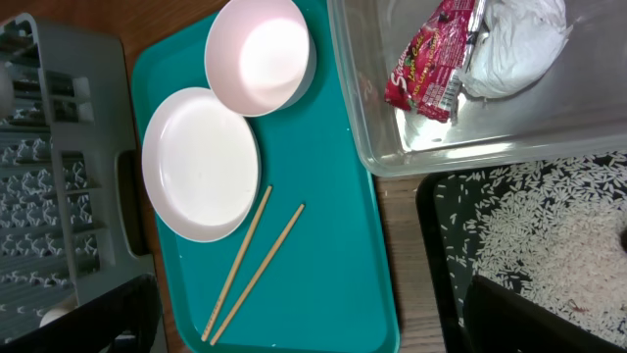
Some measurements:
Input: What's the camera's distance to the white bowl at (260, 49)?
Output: approximately 13.7 inches
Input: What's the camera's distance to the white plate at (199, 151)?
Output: approximately 15.8 inches
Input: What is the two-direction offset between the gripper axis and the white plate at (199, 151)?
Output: left: 5.6 inches / down: 2.7 inches
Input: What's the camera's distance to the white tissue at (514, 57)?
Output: approximately 8.8 inches
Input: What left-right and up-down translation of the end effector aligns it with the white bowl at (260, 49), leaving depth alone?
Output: left: 2.3 inches / up: 2.0 inches
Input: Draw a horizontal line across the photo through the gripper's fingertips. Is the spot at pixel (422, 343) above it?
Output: no
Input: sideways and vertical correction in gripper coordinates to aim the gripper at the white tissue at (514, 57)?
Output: right: 5.6 inches / up: 2.1 inches
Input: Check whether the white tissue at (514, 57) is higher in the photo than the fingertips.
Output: yes
